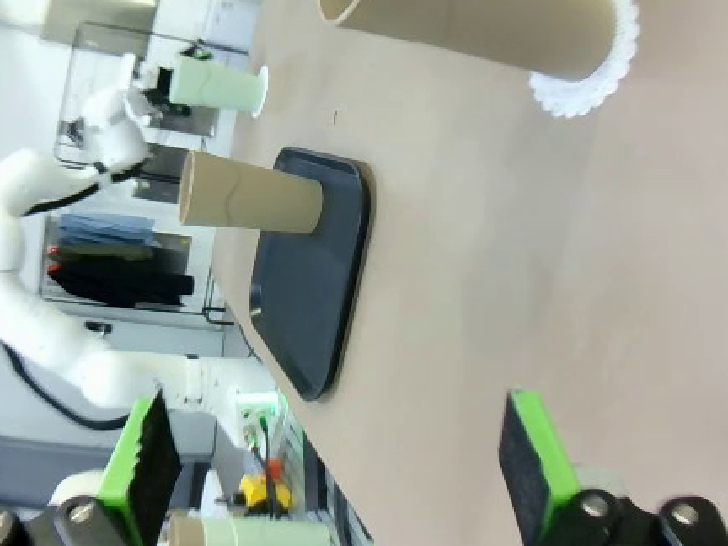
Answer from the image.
Give me the depth of the point at 283,211. (in centimetres) No need to be exact.
69
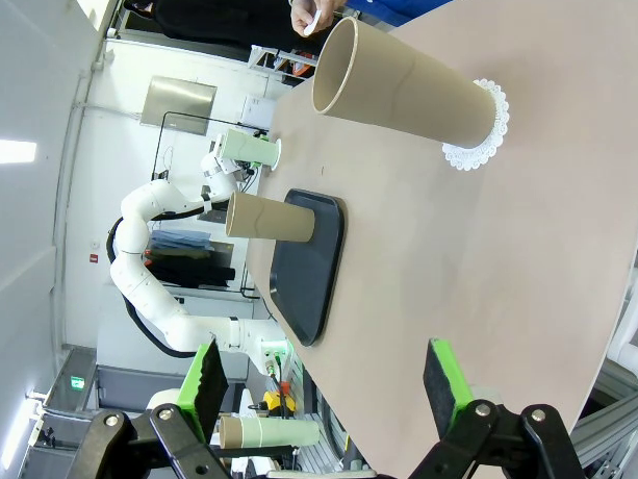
Give me the depth of the point at 597,81. (in centimetres) No need to be exact.
21
